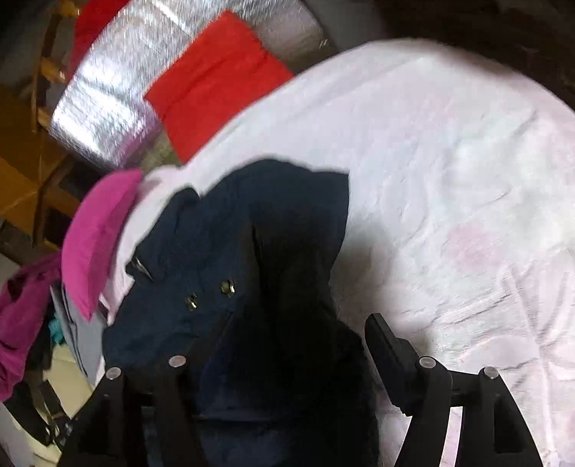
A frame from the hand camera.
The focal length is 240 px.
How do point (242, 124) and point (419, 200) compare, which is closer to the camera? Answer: point (419, 200)
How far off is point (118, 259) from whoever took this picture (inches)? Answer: 19.2
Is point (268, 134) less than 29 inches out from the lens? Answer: yep
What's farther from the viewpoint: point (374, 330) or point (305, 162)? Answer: point (305, 162)
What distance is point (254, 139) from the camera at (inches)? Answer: 15.1
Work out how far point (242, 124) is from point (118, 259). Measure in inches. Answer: 17.5
